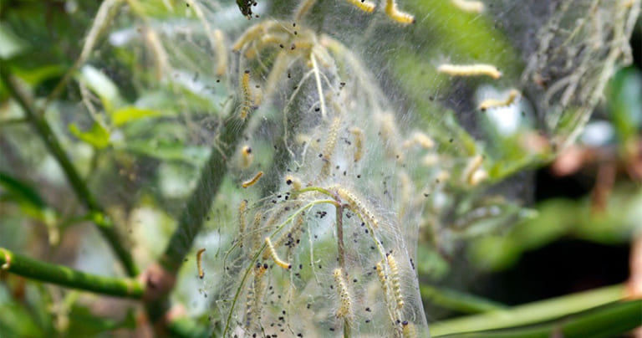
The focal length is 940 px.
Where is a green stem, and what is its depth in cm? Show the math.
Position in the image: (198, 207)
Edge pixels: (150, 317), (233, 104)
Size in the image = sqrt((233 - 150)**2 + (317 - 104)**2) = 229 px
Real size ~ 6.7 cm
Depth = focal length * real size / size in the image = 940 * 6.7 / 229 = 27.5 cm
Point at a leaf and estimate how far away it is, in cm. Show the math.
Position in the image: (131, 115)
Edge pixels: (111, 117), (160, 112)
Size in the image = sqrt((160 - 111)**2 + (117 - 112)**2) = 49 px
Real size ~ 1.5 cm
Depth = focal length * real size / size in the image = 940 * 1.5 / 49 = 28.8 cm
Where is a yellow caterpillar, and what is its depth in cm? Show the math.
Position in the image: (470, 70)
Edge pixels: (437, 69), (501, 72)
Size in the image = sqrt((501 - 437)**2 + (72 - 69)**2) = 64 px
Real size ~ 1.9 cm
Depth = focal length * real size / size in the image = 940 * 1.9 / 64 = 27.9 cm
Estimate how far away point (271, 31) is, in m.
0.25
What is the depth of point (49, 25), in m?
0.33
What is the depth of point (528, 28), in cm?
32.8
